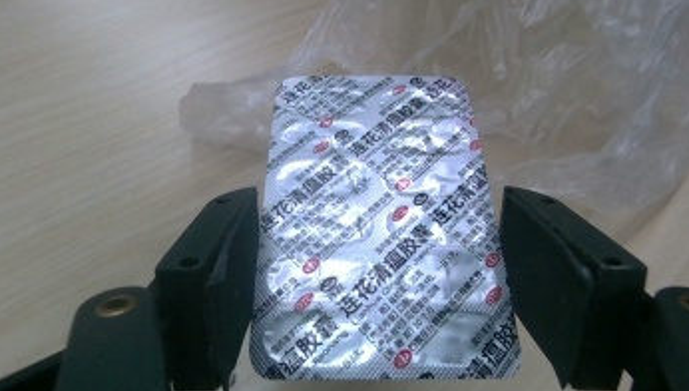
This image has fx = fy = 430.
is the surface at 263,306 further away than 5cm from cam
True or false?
True
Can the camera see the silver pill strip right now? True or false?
True
